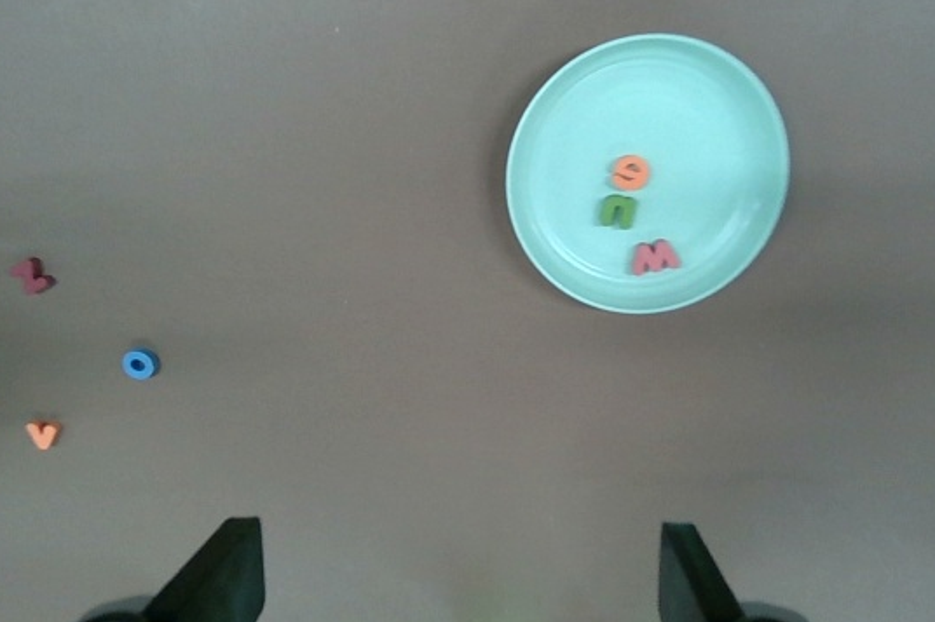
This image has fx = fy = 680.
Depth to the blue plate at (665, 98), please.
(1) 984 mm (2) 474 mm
(2)
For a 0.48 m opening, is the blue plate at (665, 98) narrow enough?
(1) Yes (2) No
(1)
